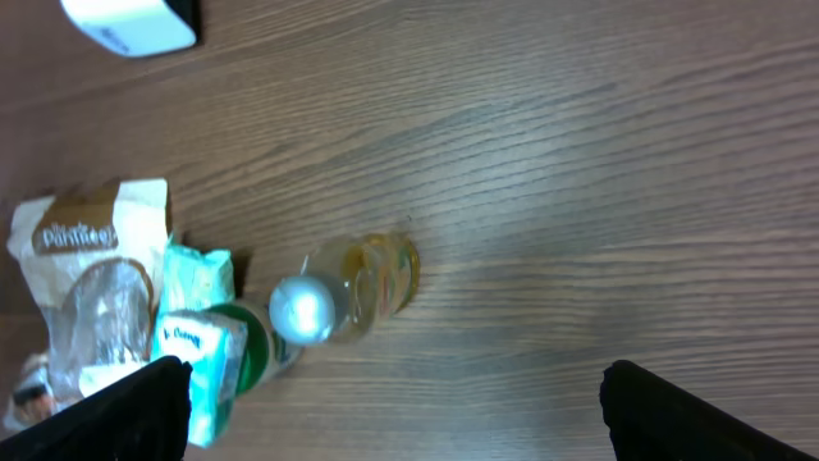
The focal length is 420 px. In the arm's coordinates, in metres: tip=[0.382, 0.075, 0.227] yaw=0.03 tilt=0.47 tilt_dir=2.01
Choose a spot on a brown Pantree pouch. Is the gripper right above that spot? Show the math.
Brown Pantree pouch: pixel (86, 242)
Going straight down, the gripper lands at: (467, 272)
Gap right in the picture ~ -0.341 m
Gap up in the picture ~ 0.020 m
Picture right, in the arm's axes = (cos(yaw), sin(yaw)) = (cos(0.03), sin(0.03)) = (1.000, 0.030)
Picture up, in the arm's axes = (-sin(yaw), cos(yaw)) = (-0.030, 1.000)
Move = gap right * picture right + gap up * picture up = -0.341 * (1.000, 0.030) + 0.020 * (-0.030, 1.000) = (-0.342, 0.010) m
New position = tip + move = (0.382, 0.075) + (-0.342, 0.010) = (0.040, 0.085) m
Distance to move = sqrt((-0.342)**2 + 0.010**2) = 0.342 m
Lined up (within 0.02 m)? 0.342 >= 0.02, so no
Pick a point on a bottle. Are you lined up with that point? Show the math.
Bottle: pixel (353, 287)
Going straight down, the gripper lands at: (467, 272)
Gap right in the picture ~ -0.048 m
Gap up in the picture ~ 0.005 m (measured parallel to the ground, though from here the point appears below the landing spot)
Picture right, in the arm's axes = (cos(yaw), sin(yaw)) = (cos(0.03), sin(0.03)) = (1.000, 0.030)
Picture up, in the arm's axes = (-sin(yaw), cos(yaw)) = (-0.030, 1.000)
Move = gap right * picture right + gap up * picture up = -0.048 * (1.000, 0.030) + 0.005 * (-0.030, 1.000) = (-0.048, 0.004) m
New position = tip + move = (0.382, 0.075) + (-0.048, 0.004) = (0.334, 0.079) m
Distance to move = sqrt((-0.048)**2 + 0.004**2) = 0.048 m
Lined up (within 0.02 m)? 0.048 >= 0.02, so no
